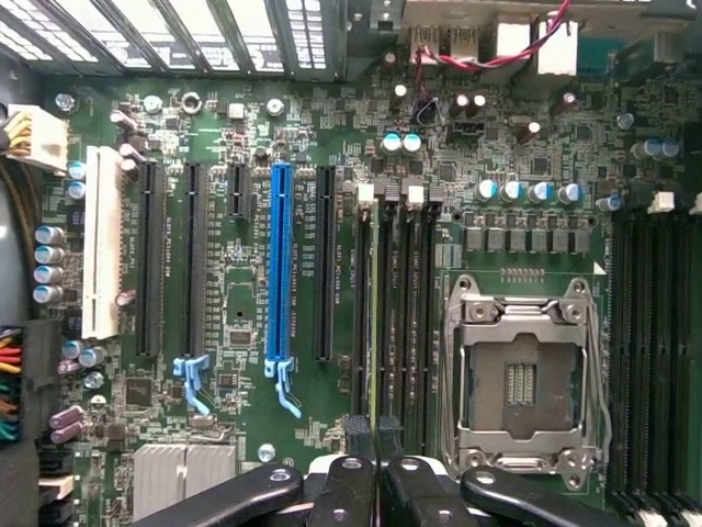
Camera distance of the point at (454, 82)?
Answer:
21 cm
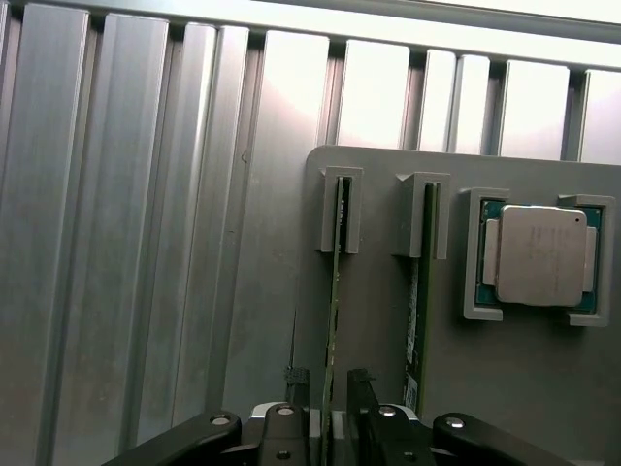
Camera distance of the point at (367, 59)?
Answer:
19 cm
